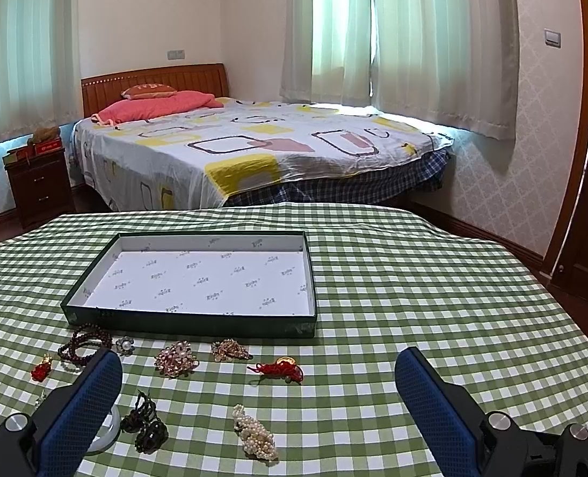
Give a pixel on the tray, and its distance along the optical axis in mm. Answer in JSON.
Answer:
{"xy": [188, 323], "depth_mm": 360}

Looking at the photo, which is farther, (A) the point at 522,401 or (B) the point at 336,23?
(B) the point at 336,23

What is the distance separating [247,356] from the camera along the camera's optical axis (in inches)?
13.62

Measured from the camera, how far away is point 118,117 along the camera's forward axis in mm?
1926

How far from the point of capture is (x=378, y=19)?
5.247 ft

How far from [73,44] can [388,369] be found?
8.977ft

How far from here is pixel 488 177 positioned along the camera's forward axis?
1.571m

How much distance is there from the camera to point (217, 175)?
790mm

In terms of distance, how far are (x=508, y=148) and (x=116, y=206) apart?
2011mm

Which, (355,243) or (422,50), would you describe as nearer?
(355,243)

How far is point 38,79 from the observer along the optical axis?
67.03 inches

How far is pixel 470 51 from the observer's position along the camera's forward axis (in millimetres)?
1325

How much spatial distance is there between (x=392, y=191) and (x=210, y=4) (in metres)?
2.623

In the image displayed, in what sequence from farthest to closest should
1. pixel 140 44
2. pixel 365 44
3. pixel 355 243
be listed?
pixel 140 44 → pixel 365 44 → pixel 355 243

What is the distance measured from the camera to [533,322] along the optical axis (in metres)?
0.402

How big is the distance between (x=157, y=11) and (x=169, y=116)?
126.9 centimetres

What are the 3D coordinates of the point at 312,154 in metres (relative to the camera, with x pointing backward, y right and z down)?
(-1.010, 0.061, -0.260)

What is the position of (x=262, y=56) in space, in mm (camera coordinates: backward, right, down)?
(-2477, -229, -1538)
